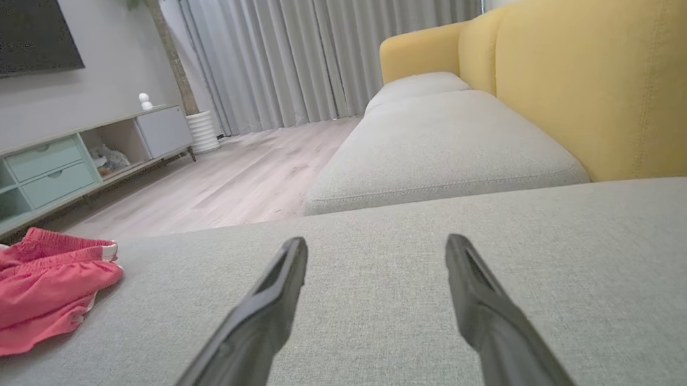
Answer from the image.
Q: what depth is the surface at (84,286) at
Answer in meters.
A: The surface at (84,286) sits about 0.37 meters away.
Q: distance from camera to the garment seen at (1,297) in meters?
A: The depth is 0.33 meters.
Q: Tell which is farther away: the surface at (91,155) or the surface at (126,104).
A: I think the surface at (126,104).
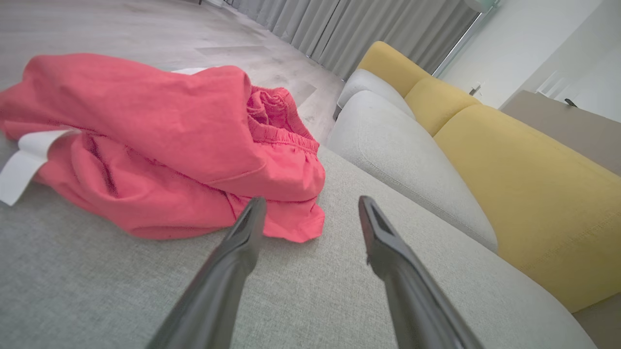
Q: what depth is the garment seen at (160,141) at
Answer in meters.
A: The garment seen at (160,141) sits about 0.15 meters away.
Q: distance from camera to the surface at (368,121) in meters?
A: The depth is 0.88 meters.
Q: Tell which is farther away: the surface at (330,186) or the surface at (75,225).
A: I think the surface at (330,186).
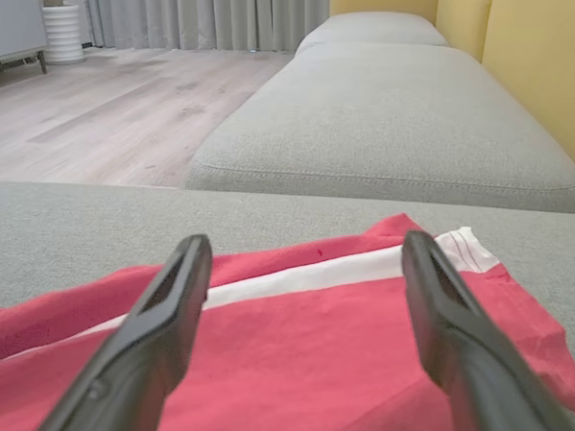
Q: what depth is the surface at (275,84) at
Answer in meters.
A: The surface at (275,84) sits about 0.98 meters away.
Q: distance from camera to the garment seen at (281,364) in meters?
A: The depth is 0.20 meters.
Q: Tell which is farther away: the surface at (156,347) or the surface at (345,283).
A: I think the surface at (345,283).
